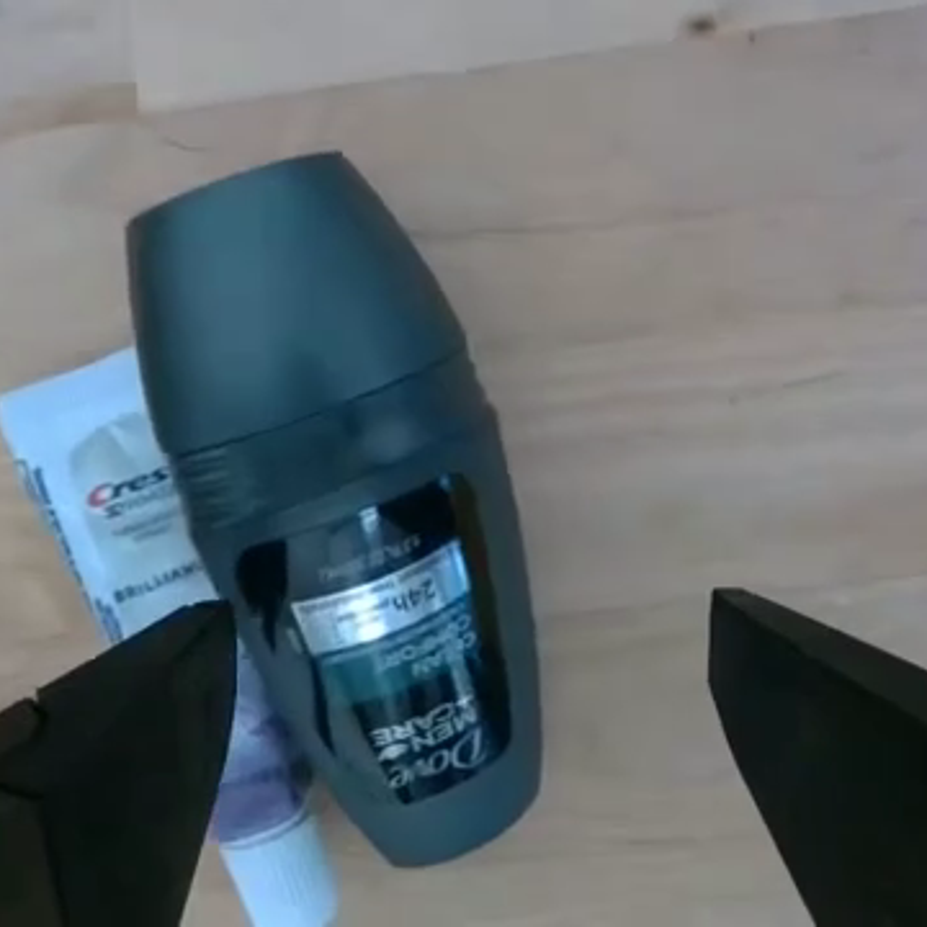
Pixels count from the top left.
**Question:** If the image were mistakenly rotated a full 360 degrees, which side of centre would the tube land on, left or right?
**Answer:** Left.

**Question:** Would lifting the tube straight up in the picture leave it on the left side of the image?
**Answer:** Yes.

